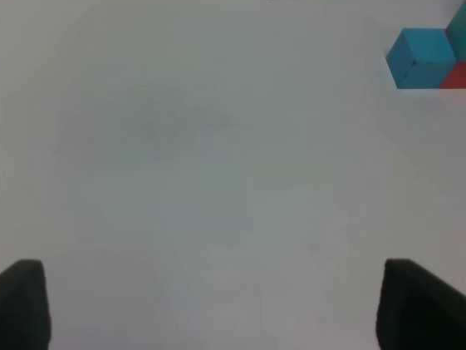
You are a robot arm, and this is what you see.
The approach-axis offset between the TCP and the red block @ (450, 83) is 12.3 inches.
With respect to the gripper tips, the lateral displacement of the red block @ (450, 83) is 8.1 inches to the right.
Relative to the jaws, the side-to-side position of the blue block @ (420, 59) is 6.6 inches to the right.
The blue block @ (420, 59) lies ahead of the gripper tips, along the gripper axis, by 11.6 inches.
